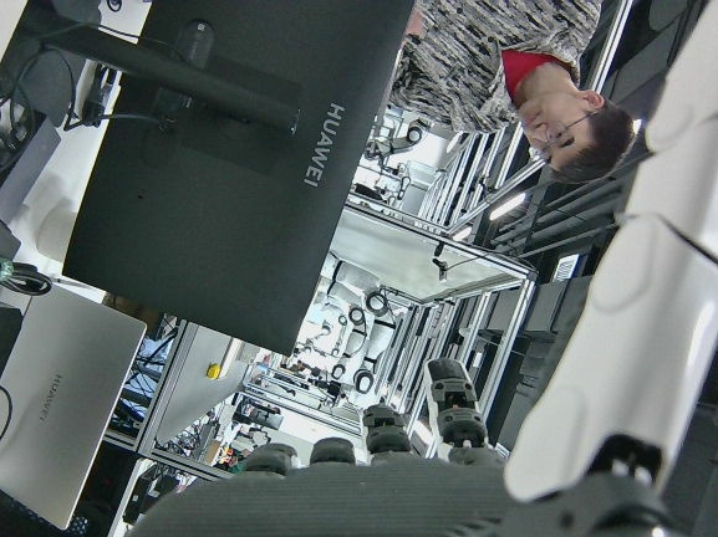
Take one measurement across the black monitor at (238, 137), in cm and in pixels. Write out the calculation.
True span ≈ 31.3 cm
Edge pixels: (120, 96), (351, 178)
Apparent span = sqrt((351 - 120)^2 + (178 - 96)^2) = 245 px
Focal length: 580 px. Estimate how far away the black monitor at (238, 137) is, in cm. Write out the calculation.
Depth = focal length * true span / apparent span = 580 * 31.3 / 245 = 74.1 cm
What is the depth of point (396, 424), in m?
0.203
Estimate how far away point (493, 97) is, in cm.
135.7
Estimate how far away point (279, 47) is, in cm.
72.8
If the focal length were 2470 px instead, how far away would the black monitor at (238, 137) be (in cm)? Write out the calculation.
Depth = focal length * true span / apparent span = 2470 * 31.3 / 245 = 315.6 cm
